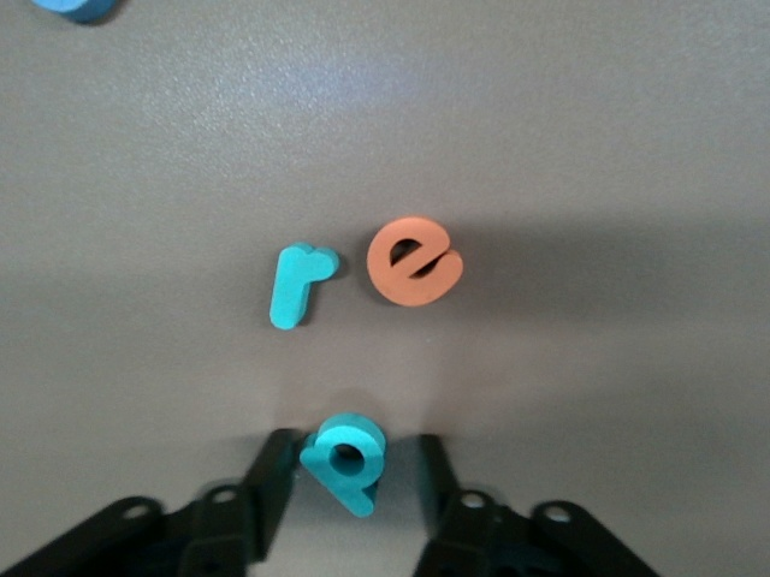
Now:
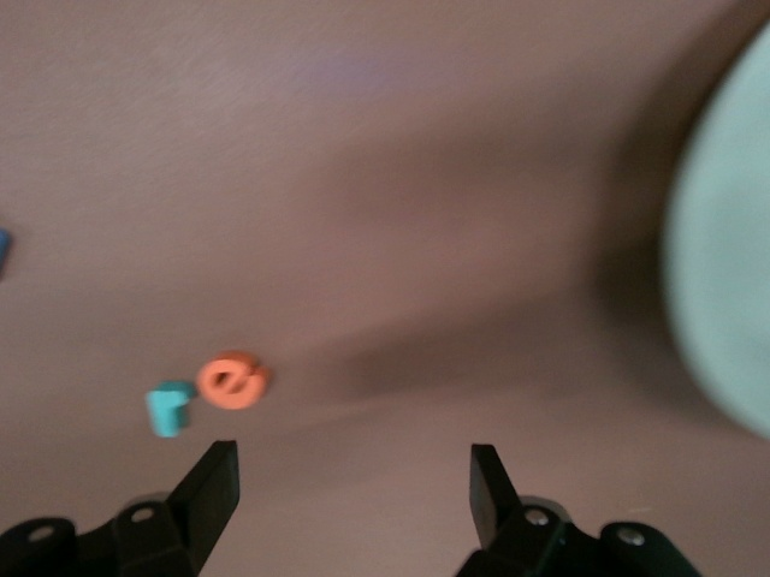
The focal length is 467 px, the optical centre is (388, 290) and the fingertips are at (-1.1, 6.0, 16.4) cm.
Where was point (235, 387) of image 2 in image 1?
[420, 267]
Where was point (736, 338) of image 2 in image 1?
out of view
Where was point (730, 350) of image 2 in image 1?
out of view
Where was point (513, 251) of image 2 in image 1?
out of view
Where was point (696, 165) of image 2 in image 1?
out of view
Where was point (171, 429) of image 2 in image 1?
[292, 318]
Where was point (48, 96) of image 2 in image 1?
out of view
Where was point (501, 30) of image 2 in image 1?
out of view
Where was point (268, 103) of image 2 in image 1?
out of view
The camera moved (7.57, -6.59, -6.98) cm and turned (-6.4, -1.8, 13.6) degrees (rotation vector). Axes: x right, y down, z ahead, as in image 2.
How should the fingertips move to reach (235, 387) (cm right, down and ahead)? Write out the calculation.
In image 1: (420, 267)
Lens distortion: small
Without the rotation = (420, 267) rotated by (6.4, 1.8, -13.6) degrees = (423, 206)
Shift in x = 423 - 235 = 188 px
Pixels from centre = 423 - 388 = 35 px
Depth = (focal length * move right - pixels from centre * move ahead) / shift = (467 * 7.57 - 35 * (-6.98)) / 188 = (3535.19 - (-244.3)) / 188 = 3779.49 / 188 = 20.1 cm
Right of the camera = (x - centre x) * depth / focal length = (235 - 388) * 20.1 / 467 = -6.6 cm
Down from the camera = (y - centre y) * depth / focal length = (387 - 290) * 20.1 / 467 = 4.2 cm
From the fingertips = (right, down, depth) - fingertips = (-6.6, 4.2, 20.1) - (-1.1, 6.0, 16.4) = (-5.5, -1.8, 3.7) cm
Would closing now pinch that exact spot? no
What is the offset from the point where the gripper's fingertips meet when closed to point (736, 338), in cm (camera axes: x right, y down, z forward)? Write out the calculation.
In image 1: out of view, so can't triangulate
Depth by eye ≈ 18.9 cm
Right of the camera ≈ 14.3 cm
Down from the camera ≈ 2.0 cm
From the fingertips = (right, down, depth) - fingertips = (14.3, 2.0, 18.9) - (-1.1, 6.0, 16.4) = (15.4, -4.0, 2.5) cm
Would closing now pinch that exact spot? no
